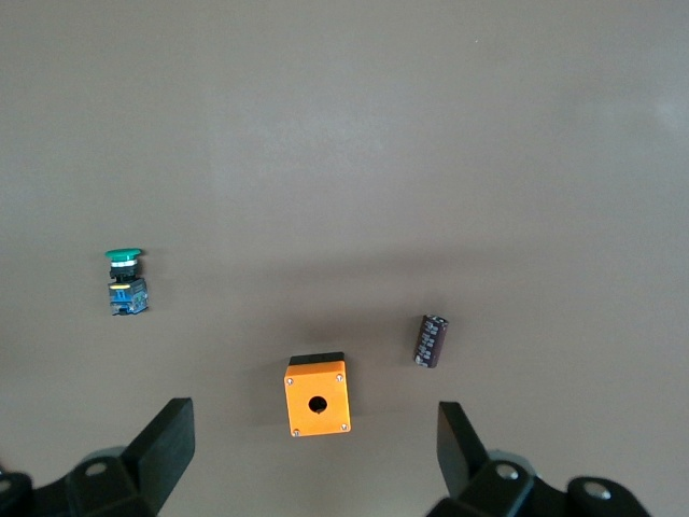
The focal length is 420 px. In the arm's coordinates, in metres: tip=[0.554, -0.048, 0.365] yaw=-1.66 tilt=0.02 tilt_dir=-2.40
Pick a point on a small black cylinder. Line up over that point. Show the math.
Small black cylinder: pixel (434, 325)
Spot straight below the gripper: (332, 270)
Error right in the picture ≈ 0.127 m
Error up in the picture ≈ -0.069 m
Picture right, in the arm's axes = (cos(yaw), sin(yaw)) = (cos(-1.66), sin(-1.66)) = (-0.089, -0.996)
Picture up, in the arm's axes = (-sin(yaw), cos(yaw)) = (0.996, -0.089)
Move = error right * picture right + error up * picture up = 0.127 * (-0.089, -0.996) + (-0.069) * (0.996, -0.089) = (-0.080, -0.120) m
Target = tip + move = (0.554, -0.048) + (-0.080, -0.120) = (0.474, -0.168) m
Distance to move = sqrt((-0.080)^2 + (-0.120)^2) = 0.144 m
Lined up before the move (within 0.02 m)? 0.144 >= 0.02, so no
